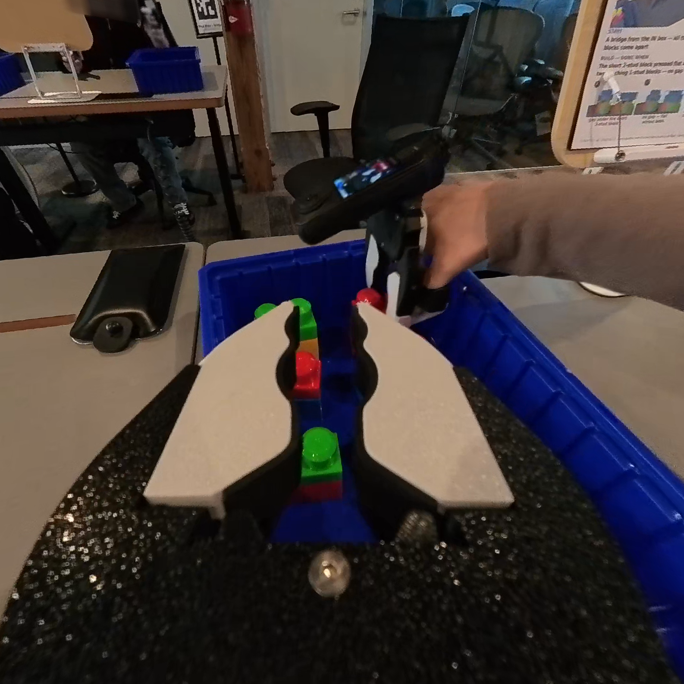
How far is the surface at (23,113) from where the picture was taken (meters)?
I'd say 1.174 meters.
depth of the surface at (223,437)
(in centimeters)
The surface at (223,437) sits about 7.4 centimeters away.
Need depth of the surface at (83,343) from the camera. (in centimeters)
Estimated at 40.6 centimeters.
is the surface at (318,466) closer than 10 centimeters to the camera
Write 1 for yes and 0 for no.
0
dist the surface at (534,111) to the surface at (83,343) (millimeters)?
About 4047 millimeters apart.
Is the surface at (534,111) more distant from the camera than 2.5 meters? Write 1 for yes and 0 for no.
1
